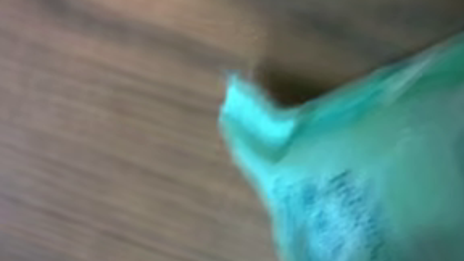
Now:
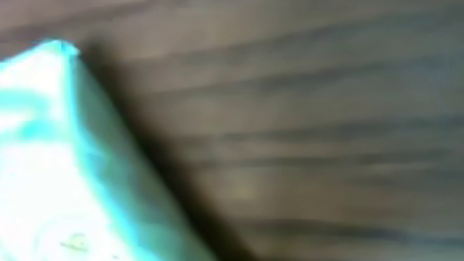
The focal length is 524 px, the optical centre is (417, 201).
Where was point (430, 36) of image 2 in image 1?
out of view
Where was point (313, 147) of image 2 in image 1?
out of view
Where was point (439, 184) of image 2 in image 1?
out of view
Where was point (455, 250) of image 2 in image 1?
out of view
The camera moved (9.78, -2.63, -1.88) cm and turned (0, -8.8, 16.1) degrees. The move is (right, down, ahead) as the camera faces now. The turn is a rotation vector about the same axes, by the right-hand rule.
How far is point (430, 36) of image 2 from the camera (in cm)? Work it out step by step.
Same point in image 1: out of view, so can't triangulate
Depth ≈ 7.8 cm
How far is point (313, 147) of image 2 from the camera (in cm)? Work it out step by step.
Same point in image 1: out of view, so can't triangulate
Depth ≈ 9.0 cm
